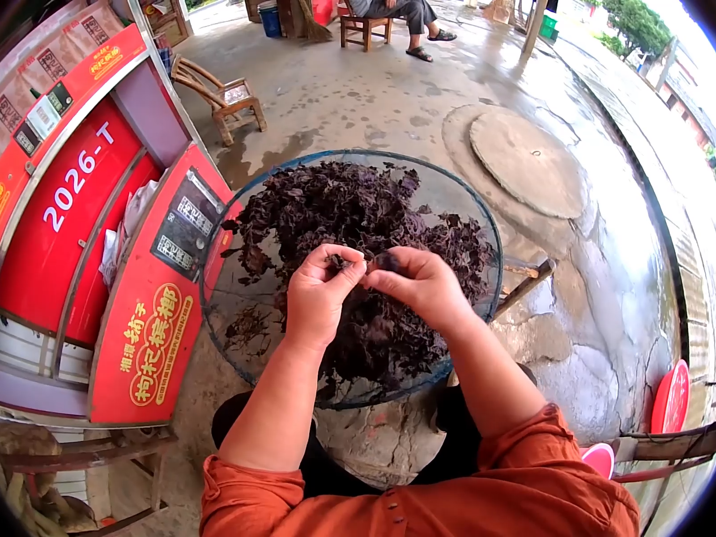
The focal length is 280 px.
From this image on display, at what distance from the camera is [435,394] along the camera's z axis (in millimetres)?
817

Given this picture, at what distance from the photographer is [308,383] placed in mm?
304

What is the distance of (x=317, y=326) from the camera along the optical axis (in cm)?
29.5

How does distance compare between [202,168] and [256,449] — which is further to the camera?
[202,168]

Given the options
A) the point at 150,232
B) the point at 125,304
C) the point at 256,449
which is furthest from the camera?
the point at 150,232

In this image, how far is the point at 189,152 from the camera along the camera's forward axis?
2.316 feet

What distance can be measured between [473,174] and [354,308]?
3.607 feet

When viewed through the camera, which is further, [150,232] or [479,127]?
[479,127]

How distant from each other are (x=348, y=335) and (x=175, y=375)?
730mm

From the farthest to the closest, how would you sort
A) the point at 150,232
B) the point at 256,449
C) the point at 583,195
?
the point at 583,195 → the point at 150,232 → the point at 256,449

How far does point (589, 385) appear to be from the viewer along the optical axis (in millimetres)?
867

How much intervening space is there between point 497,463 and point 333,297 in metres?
0.330

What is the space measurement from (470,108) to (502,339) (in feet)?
4.744

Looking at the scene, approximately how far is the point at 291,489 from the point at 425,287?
0.311 metres

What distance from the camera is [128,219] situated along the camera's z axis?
0.647 meters

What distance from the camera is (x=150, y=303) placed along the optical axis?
24.49 inches

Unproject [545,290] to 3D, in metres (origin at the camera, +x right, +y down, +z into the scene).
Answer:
(0.833, 0.102, 1.015)

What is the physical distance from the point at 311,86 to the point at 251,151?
2.293 ft

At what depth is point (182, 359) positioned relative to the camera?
2.552 feet

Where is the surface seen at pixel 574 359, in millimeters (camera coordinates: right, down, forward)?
(985, 420, 913)

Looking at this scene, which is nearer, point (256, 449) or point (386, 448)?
point (256, 449)

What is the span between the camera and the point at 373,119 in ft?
4.446

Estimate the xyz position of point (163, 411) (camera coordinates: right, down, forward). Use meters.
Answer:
(-0.657, 0.497, 0.672)
